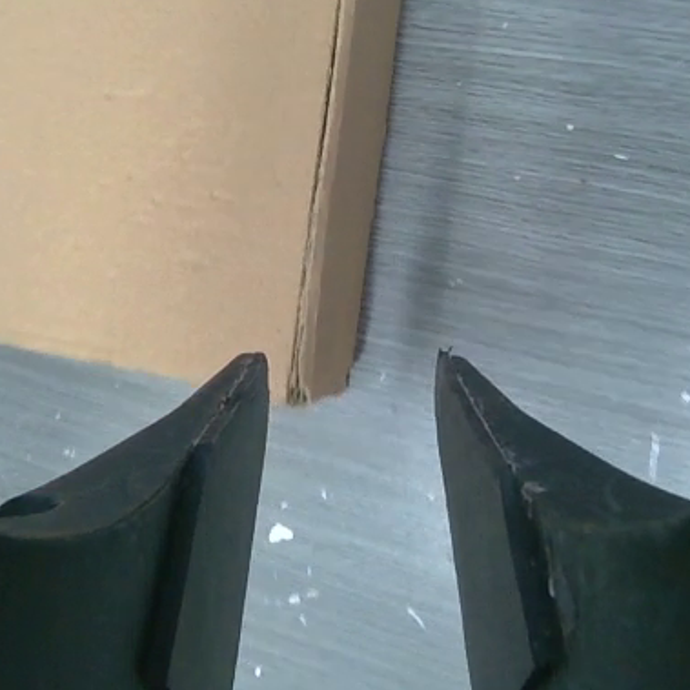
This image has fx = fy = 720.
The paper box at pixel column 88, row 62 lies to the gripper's left.
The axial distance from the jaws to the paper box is 13.1cm.
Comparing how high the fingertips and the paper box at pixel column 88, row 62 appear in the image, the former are lower.
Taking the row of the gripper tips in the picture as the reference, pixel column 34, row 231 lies above it.
